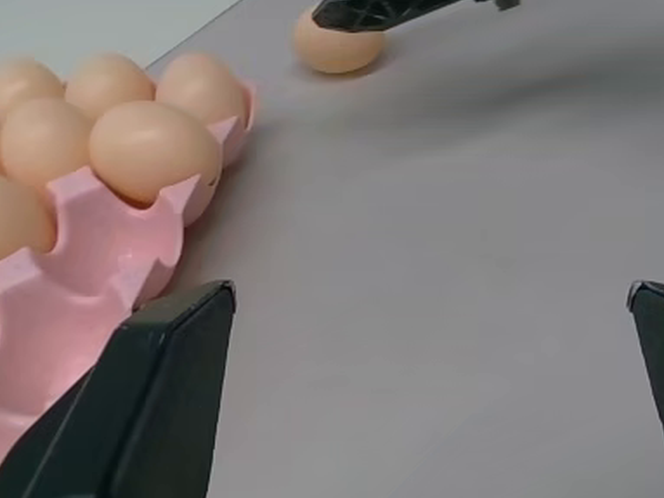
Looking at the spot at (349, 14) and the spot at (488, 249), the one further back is the spot at (349, 14).
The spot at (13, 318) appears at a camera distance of 8.6 inches.
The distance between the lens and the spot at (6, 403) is 7.9 inches.
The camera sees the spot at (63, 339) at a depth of 8.8 inches.
